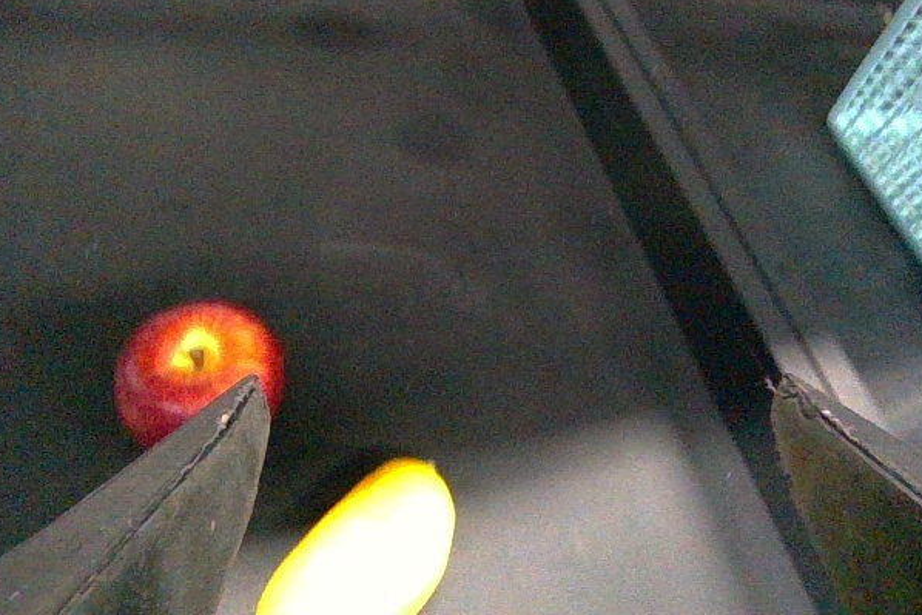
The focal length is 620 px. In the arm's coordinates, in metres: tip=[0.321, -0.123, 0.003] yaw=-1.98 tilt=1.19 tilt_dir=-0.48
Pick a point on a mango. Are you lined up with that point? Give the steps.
Mango: pixel (363, 546)
Going straight down, the gripper lands at: (380, 595)
Offset right in the image: about -0.010 m
Offset up in the image: about 0.018 m
Image right, in the arm's axes = (cos(yaw), sin(yaw)) = (cos(-1.98), sin(-1.98)) = (-0.398, -0.917)
Image up, in the arm's axes = (-sin(yaw), cos(yaw)) = (0.917, -0.398)
Move = offset right * image right + offset up * image up = -0.010 * (-0.398, -0.917) + 0.018 * (0.917, -0.398) = (0.020, 0.002) m
Target = tip + move = (0.321, -0.123) + (0.020, 0.002) = (0.341, -0.121) m
Length of the move = sqrt(0.020^2 + 0.002^2) = 0.02010 m
Lined up (within 0.02 m)? 0.02010 >= 0.02, so no
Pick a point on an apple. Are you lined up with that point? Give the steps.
Apple: pixel (198, 366)
Going straight down, the gripper lands at: (380, 595)
Offset right in the image: about -0.093 m
Offset up in the image: about 0.085 m
Image right, in the arm's axes = (cos(yaw), sin(yaw)) = (cos(-1.98), sin(-1.98)) = (-0.398, -0.917)
Image up, in the arm's axes = (-sin(yaw), cos(yaw)) = (0.917, -0.398)
Move = offset right * image right + offset up * image up = -0.093 * (-0.398, -0.917) + 0.085 * (0.917, -0.398) = (0.115, 0.051) m
Target = tip + move = (0.321, -0.123) + (0.115, 0.051) = (0.436, -0.072) m
Length of the move = sqrt(0.115^2 + 0.051^2) = 0.126 m
Lined up (within 0.02 m)? 0.126 >= 0.02, so no
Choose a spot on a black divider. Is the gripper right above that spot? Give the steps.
Black divider: pixel (657, 216)
Going straight down, the gripper lands at: (380, 595)
Offset right in the image: about 0.186 m
Offset up in the image: about 0.260 m
Image right, in the arm's axes = (cos(yaw), sin(yaw)) = (cos(-1.98), sin(-1.98)) = (-0.398, -0.917)
Image up, in the arm's axes = (-sin(yaw), cos(yaw)) = (0.917, -0.398)
Move = offset right * image right + offset up * image up = 0.186 * (-0.398, -0.917) + 0.260 * (0.917, -0.398) = (0.164, -0.274) m
Target = tip + move = (0.321, -0.123) + (0.164, -0.274) = (0.485, -0.397) m
Length of the move = sqrt(0.164^2 + (-0.274)^2) = 0.319 m
Lined up (within 0.02 m)? 0.319 >= 0.02, so no
